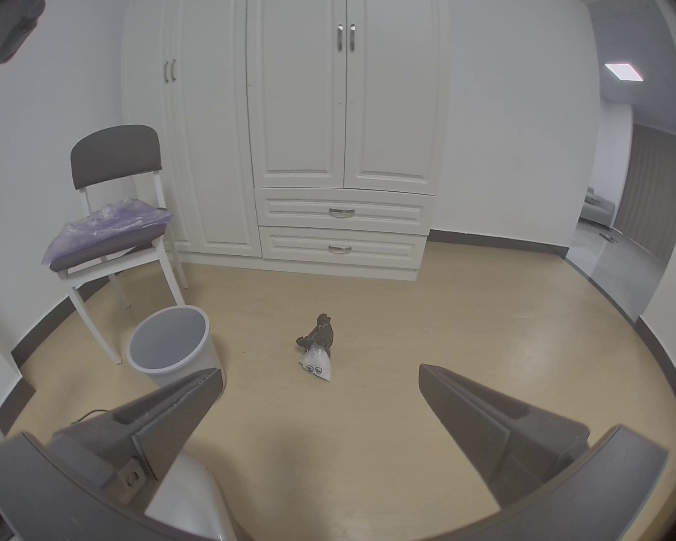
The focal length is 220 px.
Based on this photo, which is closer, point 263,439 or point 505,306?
point 263,439

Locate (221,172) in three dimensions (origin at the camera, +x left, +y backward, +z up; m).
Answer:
(0.525, -0.848, 0.446)

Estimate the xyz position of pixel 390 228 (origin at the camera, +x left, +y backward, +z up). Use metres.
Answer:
(-0.236, -0.944, 0.185)

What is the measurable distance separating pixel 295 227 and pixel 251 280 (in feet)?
1.18

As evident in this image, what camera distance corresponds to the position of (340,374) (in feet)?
2.12

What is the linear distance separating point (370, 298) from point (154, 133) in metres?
1.16

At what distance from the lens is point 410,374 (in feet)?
2.14

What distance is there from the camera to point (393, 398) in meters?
0.58

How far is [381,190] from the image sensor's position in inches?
33.82

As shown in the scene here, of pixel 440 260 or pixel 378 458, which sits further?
pixel 440 260

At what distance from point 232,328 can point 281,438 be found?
0.46 metres

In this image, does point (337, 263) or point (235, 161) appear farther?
point (337, 263)

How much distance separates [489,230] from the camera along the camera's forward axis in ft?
4.80

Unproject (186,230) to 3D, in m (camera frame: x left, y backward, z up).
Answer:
(0.834, -1.020, 0.217)

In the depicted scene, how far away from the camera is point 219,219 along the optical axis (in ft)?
3.20

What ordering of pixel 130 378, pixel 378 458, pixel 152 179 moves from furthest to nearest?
pixel 152 179 > pixel 130 378 > pixel 378 458

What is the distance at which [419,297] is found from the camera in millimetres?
1000

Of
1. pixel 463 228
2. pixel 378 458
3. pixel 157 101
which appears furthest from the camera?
pixel 463 228

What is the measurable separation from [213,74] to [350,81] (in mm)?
578

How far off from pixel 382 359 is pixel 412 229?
564 mm

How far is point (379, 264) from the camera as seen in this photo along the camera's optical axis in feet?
3.45

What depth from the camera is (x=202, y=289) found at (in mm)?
956

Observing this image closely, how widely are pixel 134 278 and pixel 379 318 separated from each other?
1404 millimetres
